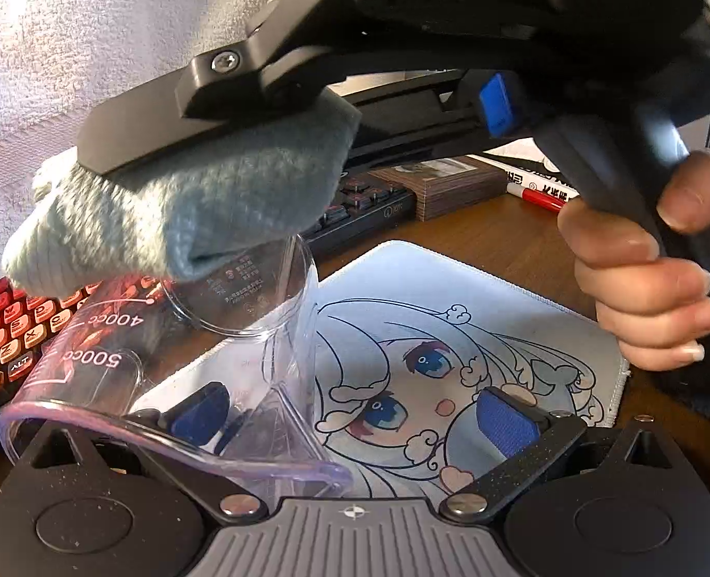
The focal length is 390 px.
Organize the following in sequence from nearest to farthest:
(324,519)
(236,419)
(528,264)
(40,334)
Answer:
1. (324,519)
2. (236,419)
3. (40,334)
4. (528,264)

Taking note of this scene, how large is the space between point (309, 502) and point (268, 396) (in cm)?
8.5

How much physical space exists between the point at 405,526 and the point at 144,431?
0.207ft

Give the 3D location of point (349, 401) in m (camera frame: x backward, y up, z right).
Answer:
(-0.183, -0.055, -0.003)

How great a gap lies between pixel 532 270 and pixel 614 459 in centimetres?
23.2

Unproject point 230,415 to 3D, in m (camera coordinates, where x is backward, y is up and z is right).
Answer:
(-0.127, -0.045, -0.044)

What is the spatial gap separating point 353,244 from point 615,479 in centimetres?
25.2

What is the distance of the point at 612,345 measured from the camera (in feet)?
0.690

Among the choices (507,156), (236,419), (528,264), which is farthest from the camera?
(507,156)

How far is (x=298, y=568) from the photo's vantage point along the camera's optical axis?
0.146 feet

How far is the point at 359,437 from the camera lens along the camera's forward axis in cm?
16.7

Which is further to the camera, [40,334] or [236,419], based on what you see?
[40,334]

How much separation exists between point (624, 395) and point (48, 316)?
35.5 centimetres

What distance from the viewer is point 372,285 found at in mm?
254

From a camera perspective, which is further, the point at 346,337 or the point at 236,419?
the point at 346,337

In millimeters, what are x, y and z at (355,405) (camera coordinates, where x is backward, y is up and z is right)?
(-181, -56, 0)

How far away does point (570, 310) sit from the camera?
0.774 ft

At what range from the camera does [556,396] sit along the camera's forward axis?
18.2 centimetres

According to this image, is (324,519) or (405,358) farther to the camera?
(405,358)

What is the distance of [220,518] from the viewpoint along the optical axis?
55 millimetres

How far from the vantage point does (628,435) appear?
0.072 m

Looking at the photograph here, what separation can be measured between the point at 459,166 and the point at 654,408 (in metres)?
0.296

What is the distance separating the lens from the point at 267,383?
0.144 m
